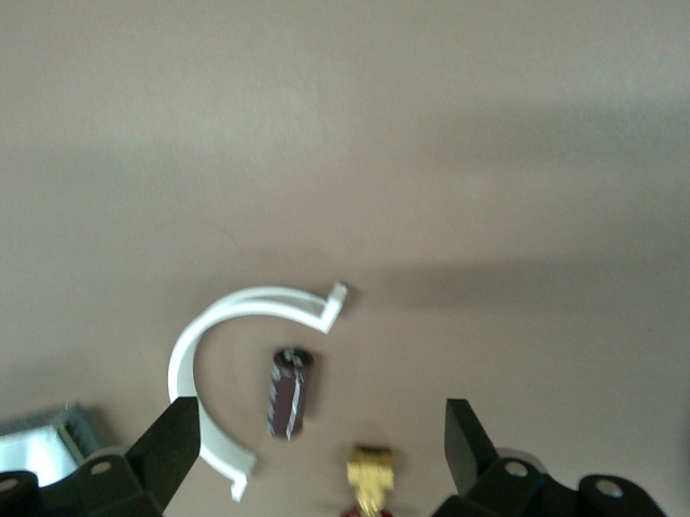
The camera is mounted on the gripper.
the dark cylinder width (real): 2.6 cm
longest extent of the dark cylinder: 6.7 cm
the white curved clip camera range: 31.7 cm
camera-to-dark cylinder distance: 29.2 cm
